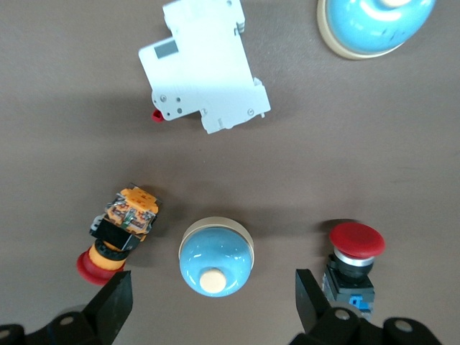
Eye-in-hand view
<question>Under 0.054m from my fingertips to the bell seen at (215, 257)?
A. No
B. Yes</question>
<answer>B</answer>
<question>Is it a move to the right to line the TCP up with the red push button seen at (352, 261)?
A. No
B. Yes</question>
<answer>B</answer>
